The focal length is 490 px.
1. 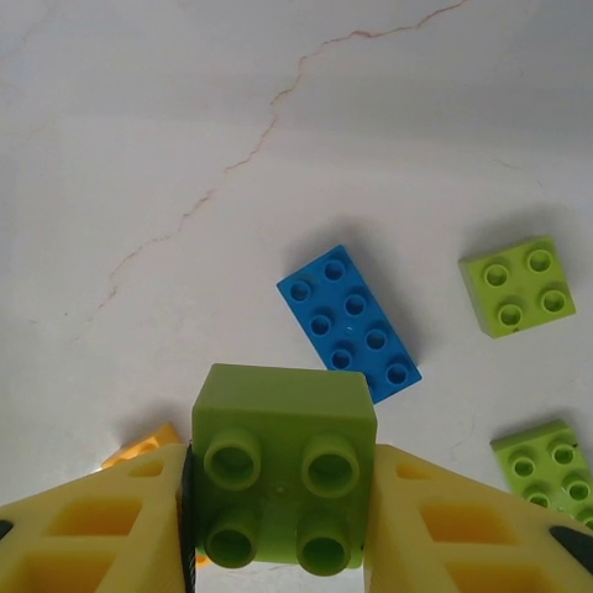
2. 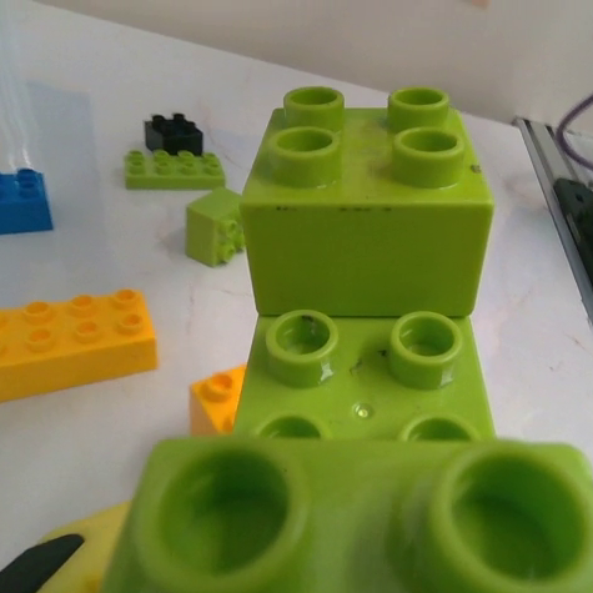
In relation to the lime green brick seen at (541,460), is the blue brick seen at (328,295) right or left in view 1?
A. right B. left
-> B
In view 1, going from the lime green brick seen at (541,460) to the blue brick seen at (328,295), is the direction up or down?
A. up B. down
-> A
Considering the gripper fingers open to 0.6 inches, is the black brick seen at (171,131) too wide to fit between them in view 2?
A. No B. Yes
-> B
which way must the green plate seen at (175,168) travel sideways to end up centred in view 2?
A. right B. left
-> A
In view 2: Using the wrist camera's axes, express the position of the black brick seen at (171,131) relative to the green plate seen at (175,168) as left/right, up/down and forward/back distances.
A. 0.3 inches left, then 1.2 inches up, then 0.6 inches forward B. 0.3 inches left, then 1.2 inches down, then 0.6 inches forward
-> A
